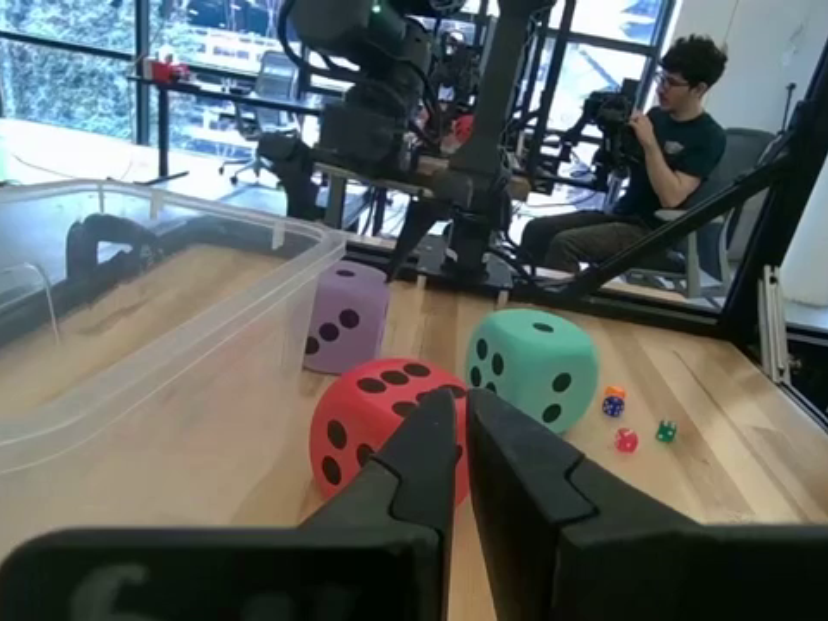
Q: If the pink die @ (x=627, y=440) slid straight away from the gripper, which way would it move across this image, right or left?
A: Right.
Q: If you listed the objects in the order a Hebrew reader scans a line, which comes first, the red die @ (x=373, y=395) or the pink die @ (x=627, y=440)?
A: The pink die.
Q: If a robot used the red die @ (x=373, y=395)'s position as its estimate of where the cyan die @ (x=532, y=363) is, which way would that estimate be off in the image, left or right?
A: Left.
